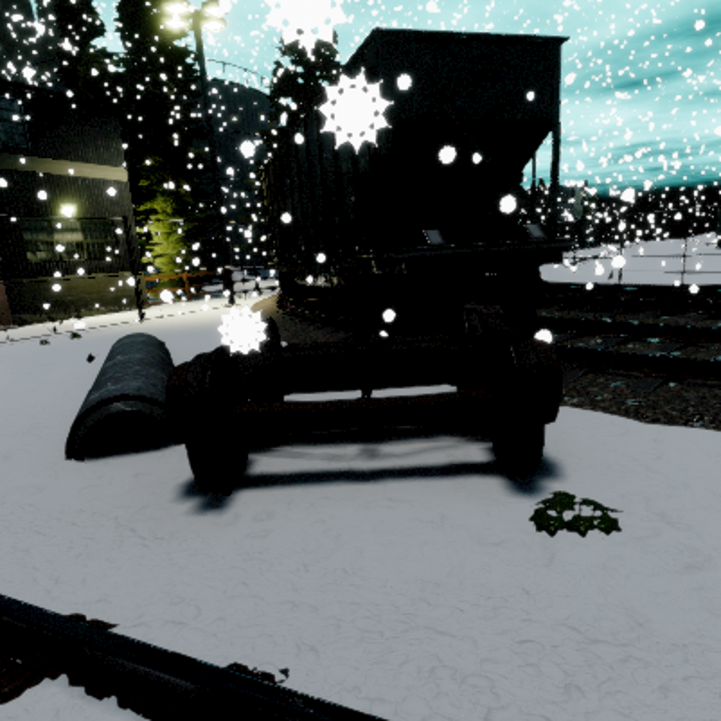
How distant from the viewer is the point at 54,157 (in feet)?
69.9

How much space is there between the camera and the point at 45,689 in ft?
6.32

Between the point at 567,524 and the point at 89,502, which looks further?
the point at 89,502

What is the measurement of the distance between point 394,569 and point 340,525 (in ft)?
1.97

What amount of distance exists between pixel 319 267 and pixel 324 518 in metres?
10.9

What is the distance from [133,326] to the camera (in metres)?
17.2

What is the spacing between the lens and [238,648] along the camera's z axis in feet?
6.83

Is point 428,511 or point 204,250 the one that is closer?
point 428,511

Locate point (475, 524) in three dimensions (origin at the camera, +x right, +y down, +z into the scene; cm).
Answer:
(66, 95, 322)

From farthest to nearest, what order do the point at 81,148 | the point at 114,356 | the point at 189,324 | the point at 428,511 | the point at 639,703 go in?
1. the point at 81,148
2. the point at 189,324
3. the point at 114,356
4. the point at 428,511
5. the point at 639,703

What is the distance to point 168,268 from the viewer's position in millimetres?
28215

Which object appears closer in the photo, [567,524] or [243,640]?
[243,640]

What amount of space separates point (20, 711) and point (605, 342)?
7.90 metres

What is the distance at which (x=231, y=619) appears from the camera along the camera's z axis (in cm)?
230

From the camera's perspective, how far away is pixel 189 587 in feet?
8.45

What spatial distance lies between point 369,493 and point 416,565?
3.18 feet

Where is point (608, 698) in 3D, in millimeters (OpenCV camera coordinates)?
(808, 1106, 1764)

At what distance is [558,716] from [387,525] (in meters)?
1.68

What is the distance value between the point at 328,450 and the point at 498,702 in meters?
3.04

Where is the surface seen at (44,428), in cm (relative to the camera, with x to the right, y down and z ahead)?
(-334, 75, 607)

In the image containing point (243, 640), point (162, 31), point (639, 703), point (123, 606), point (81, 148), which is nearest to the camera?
point (639, 703)

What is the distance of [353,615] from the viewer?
2352mm

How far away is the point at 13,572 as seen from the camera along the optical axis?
2.79m
